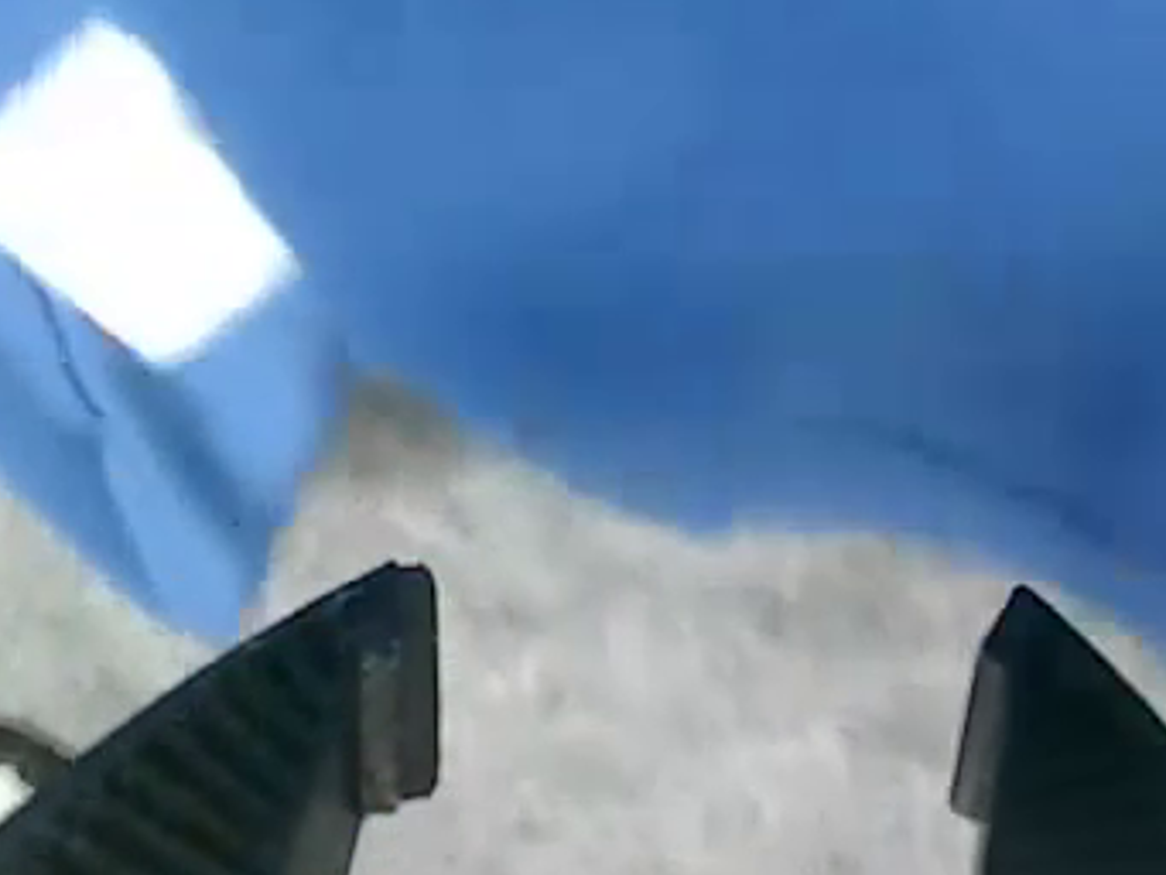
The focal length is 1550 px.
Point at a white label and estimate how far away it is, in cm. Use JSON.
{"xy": [114, 193], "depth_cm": 15.5}
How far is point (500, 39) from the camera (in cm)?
13.7
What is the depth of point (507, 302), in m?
0.156
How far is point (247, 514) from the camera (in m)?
0.183
